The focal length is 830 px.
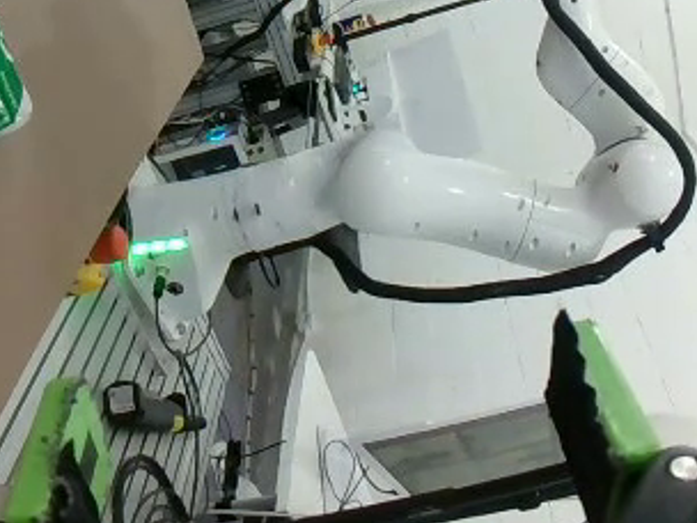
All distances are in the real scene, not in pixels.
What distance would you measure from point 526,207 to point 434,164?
12.3 cm

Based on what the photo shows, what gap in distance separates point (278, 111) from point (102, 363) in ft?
6.86

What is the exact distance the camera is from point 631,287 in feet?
12.51

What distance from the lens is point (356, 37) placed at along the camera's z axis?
3.34 metres

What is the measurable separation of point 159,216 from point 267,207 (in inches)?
5.65

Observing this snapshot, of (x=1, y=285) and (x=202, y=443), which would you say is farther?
(x=202, y=443)

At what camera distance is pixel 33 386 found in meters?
0.79

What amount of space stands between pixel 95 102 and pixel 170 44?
0.908 ft

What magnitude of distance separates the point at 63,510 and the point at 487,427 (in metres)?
1.25

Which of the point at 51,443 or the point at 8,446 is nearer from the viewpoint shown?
the point at 51,443

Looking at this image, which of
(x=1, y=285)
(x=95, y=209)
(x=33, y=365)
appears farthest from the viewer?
(x=33, y=365)

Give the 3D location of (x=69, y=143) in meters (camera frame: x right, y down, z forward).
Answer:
(-0.240, -0.099, 0.683)

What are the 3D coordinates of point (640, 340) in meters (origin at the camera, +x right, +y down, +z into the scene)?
(1.289, 0.368, 3.517)

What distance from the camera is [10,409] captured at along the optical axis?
0.74 m

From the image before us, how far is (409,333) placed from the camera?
4.13m

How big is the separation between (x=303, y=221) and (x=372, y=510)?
15.06 inches

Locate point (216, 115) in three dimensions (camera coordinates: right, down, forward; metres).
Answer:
(-0.458, -0.505, 2.836)

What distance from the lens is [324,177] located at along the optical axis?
1.01 m

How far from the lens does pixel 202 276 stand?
1079 mm

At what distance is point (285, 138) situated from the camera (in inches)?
120.28

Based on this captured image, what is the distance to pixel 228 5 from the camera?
8.434 feet

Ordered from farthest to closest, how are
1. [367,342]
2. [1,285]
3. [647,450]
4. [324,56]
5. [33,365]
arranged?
[367,342] > [324,56] > [33,365] > [1,285] > [647,450]

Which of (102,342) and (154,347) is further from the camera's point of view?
(154,347)
